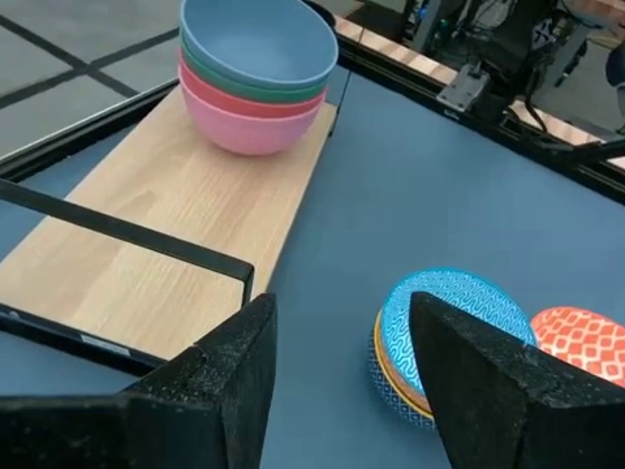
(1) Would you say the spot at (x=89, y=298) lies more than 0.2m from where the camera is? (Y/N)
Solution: Y
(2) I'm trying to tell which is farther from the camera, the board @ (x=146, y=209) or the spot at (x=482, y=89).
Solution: The spot at (x=482, y=89) sits farther back.
